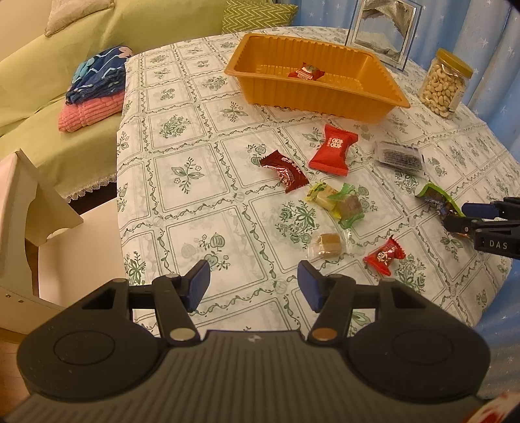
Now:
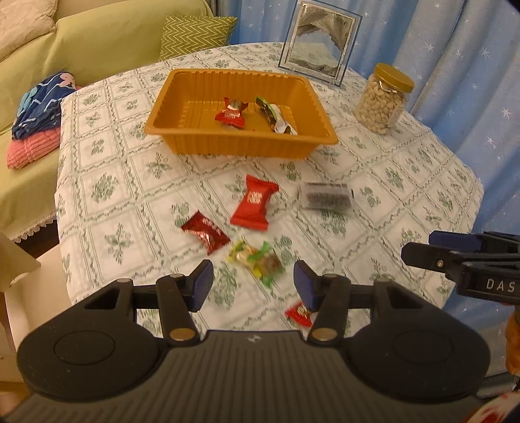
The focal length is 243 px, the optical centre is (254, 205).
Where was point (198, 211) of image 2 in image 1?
[277, 151]
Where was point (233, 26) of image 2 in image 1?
[294, 14]
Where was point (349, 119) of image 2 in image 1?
[413, 99]
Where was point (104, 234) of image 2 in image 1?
[171, 165]
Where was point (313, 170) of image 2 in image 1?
[385, 135]
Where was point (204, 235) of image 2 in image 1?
[284, 171]
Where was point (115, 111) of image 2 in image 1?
[185, 67]
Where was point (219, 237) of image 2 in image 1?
[298, 176]
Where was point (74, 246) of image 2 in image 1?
[134, 175]
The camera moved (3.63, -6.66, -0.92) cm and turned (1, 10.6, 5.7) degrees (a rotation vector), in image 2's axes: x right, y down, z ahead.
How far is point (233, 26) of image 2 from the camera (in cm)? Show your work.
In image 1: (294, 14)
Lens distortion: too large to triangulate
Depth by eye ≈ 99.6 cm
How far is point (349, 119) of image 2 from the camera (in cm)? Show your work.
In image 1: (413, 99)
Lens distortion: too large to triangulate
Depth by eye ≈ 47.9 cm
